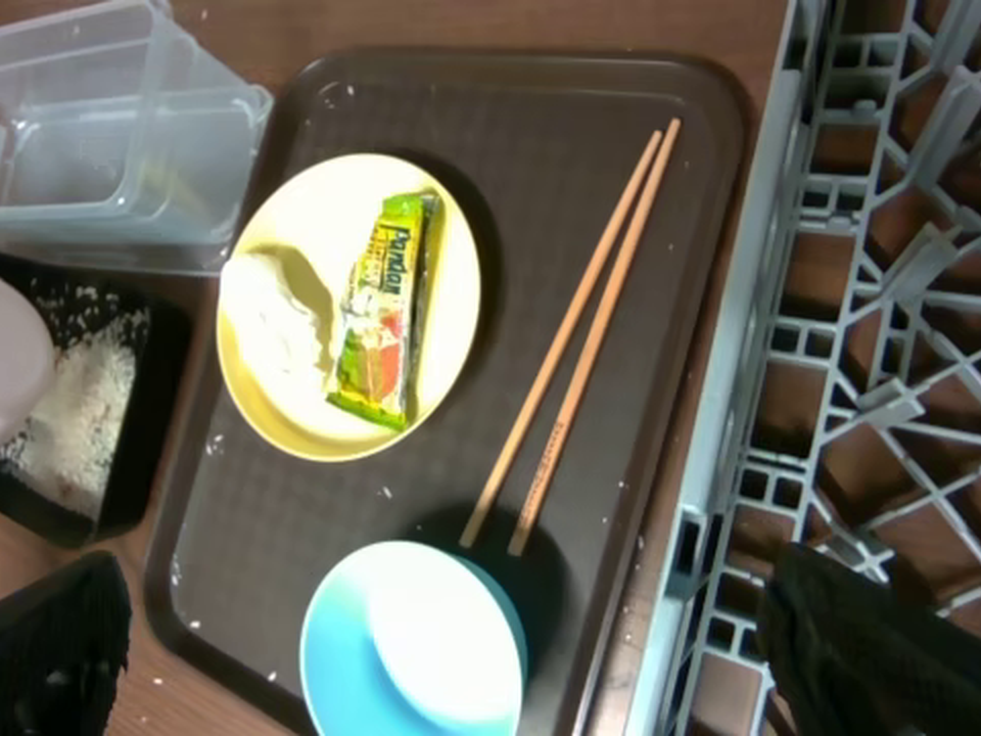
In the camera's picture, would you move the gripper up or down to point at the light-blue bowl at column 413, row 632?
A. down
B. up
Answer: A
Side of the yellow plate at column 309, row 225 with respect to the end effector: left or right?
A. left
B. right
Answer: A
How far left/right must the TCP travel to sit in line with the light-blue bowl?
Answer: Left 0.012 m
